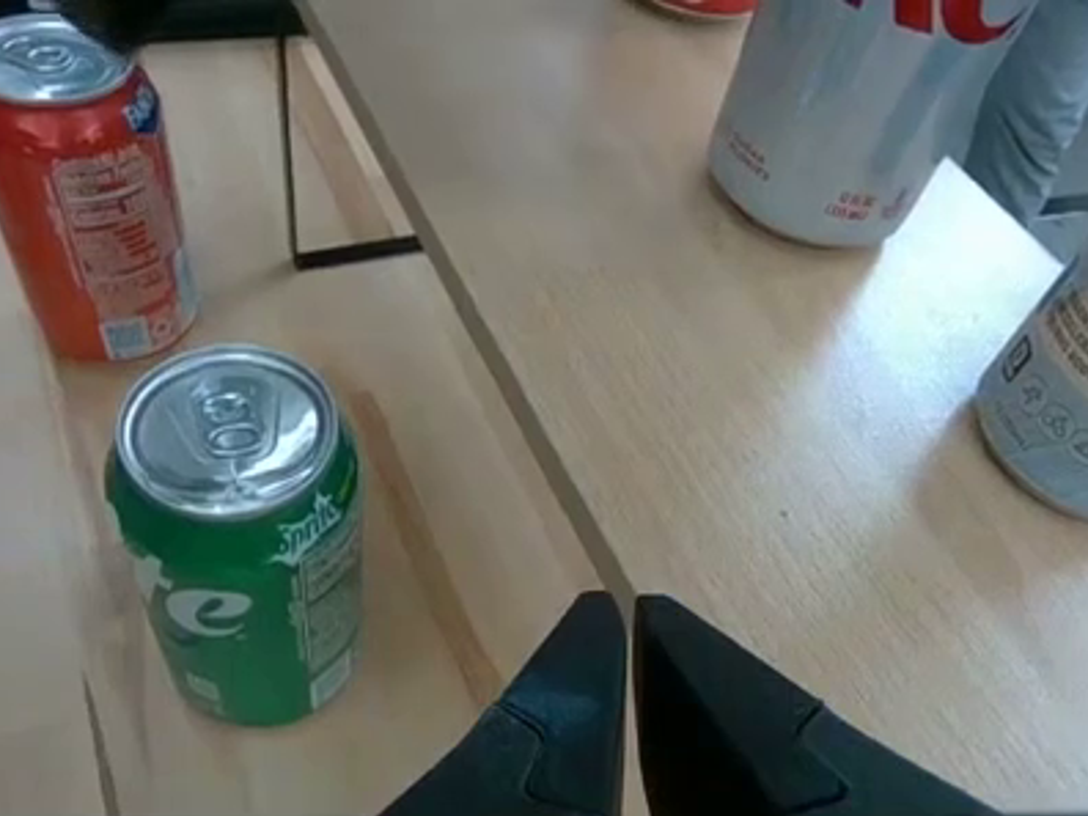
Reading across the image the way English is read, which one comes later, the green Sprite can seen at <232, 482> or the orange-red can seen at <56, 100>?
the green Sprite can
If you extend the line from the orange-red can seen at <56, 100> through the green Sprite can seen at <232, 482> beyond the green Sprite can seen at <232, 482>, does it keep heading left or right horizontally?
right
